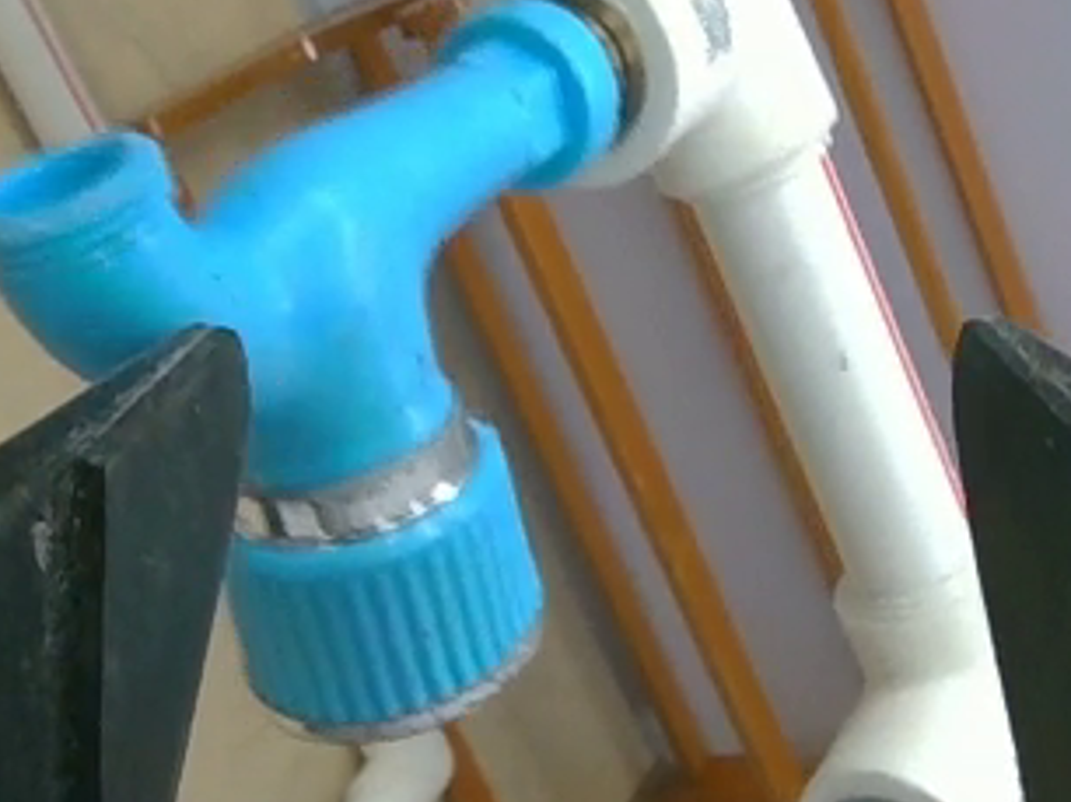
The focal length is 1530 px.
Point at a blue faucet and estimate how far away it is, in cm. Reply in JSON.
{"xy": [383, 583], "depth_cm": 16.7}
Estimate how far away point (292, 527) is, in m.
0.166
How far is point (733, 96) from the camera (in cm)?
23.7
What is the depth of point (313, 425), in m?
0.163
